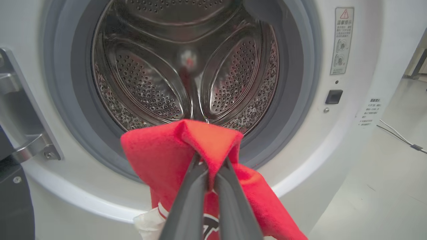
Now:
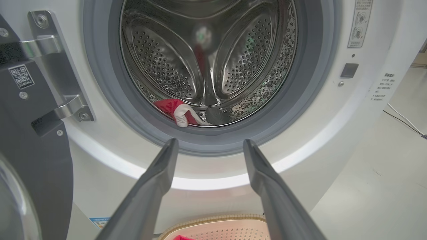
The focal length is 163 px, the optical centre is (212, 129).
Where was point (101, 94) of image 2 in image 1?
[68, 131]
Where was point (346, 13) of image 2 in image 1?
[326, 41]
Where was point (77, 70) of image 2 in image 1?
[40, 107]
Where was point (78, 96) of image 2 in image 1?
[41, 135]
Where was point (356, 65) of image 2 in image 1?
[340, 91]
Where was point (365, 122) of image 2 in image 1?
[355, 147]
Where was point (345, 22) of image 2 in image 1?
[326, 50]
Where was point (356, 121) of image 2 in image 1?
[345, 146]
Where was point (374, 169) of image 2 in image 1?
[367, 183]
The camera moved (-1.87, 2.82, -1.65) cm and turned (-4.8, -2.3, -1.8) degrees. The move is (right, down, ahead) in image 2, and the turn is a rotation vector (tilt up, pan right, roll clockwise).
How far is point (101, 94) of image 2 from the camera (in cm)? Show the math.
Match in image 1: (68, 131)
Lens distortion: too large to triangulate
Estimated depth ≈ 21.8 cm
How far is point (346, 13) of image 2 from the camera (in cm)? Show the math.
Match in image 1: (326, 41)
Lens distortion: too large to triangulate
Estimated depth ≈ 18.9 cm
